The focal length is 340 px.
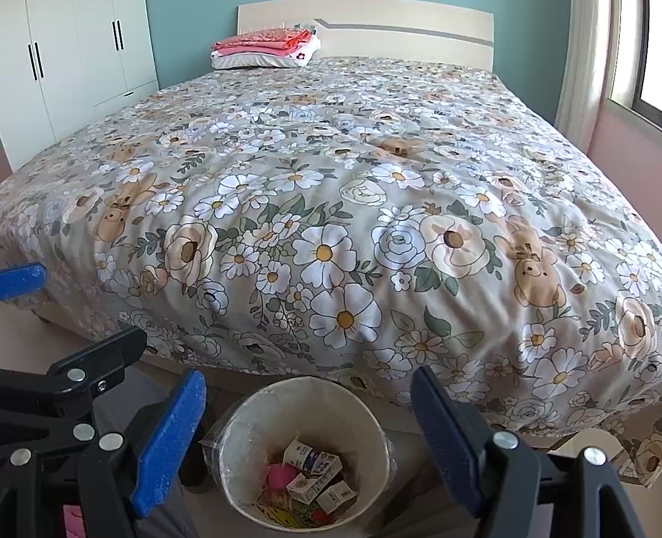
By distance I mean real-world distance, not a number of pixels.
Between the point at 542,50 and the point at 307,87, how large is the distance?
1.782m

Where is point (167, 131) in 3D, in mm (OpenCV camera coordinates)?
(-426, -374, 777)

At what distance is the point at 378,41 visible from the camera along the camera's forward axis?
6.179ft

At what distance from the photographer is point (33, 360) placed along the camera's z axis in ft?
2.687

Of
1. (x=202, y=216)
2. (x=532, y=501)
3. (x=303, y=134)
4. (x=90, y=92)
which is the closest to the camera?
(x=532, y=501)

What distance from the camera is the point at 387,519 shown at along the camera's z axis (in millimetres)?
570

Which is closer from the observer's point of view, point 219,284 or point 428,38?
point 219,284

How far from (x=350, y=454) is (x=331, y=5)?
97.06 inches

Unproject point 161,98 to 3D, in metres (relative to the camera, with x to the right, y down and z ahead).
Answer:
(-0.761, -0.804, 1.290)

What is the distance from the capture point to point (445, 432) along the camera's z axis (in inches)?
3.40

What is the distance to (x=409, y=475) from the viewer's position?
2.082 feet

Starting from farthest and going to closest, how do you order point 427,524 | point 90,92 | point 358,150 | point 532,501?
point 90,92 → point 358,150 → point 427,524 → point 532,501

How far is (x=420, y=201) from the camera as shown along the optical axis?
434 millimetres

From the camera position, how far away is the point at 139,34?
2006 mm

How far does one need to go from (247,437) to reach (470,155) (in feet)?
2.116

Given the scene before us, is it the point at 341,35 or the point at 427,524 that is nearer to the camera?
the point at 427,524

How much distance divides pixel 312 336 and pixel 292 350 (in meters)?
0.042

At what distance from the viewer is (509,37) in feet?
5.437

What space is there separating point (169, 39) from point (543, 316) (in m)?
3.149

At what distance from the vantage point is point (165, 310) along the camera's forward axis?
1.445ft

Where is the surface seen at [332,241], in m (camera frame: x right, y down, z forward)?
(0.001, -0.031, 0.387)

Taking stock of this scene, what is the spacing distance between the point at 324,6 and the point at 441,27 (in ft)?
2.568

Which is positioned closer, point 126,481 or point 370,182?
point 126,481
